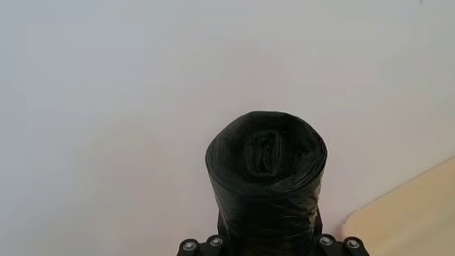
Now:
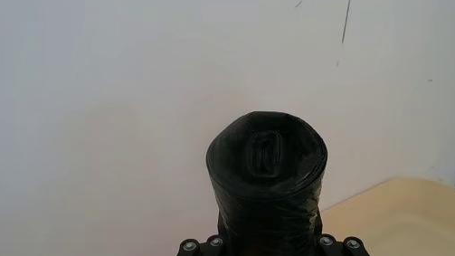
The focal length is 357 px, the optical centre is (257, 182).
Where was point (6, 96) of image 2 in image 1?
[119, 87]
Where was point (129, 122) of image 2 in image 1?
[221, 103]
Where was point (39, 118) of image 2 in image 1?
[146, 106]
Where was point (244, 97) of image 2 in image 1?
[324, 69]
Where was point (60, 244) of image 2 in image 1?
[168, 222]
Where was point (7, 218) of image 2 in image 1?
[125, 199]
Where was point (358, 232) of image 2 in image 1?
[440, 205]
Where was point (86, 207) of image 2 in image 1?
[188, 186]
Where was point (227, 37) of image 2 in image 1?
[305, 10]
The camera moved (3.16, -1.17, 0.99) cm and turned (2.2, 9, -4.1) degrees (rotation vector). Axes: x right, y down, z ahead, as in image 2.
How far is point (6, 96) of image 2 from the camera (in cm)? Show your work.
Match in image 1: (119, 87)
Lens distortion: small
Without the rotation = (119, 87) rotated by (-2.2, -9, 4.1) degrees = (59, 83)
Parallax in x = 59 - 6 = 53 px
Pixels from centre = 59 - 257 = -198 px
Depth = (focal length * move right - pixels from centre * move ahead) / parallax = (357 * 3.16 - (-198) * 0.99) / 53 = (1128.12 - (-196.02)) / 53 = 1324.14 / 53 = 25.0 cm
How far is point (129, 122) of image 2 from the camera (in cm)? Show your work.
Match in image 1: (221, 103)
Lens distortion: small
Without the rotation = (221, 103) rotated by (-2.2, -9, 4.1) degrees = (169, 111)
Parallax in x = 169 - 129 = 40 px
Pixels from centre = 169 - 257 = -88 px
Depth = (focal length * move right - pixels from centre * move ahead) / parallax = (357 * 3.16 - (-88) * 0.99) / 40 = (1128.12 - (-87.12)) / 40 = 1215.24 / 40 = 30.4 cm
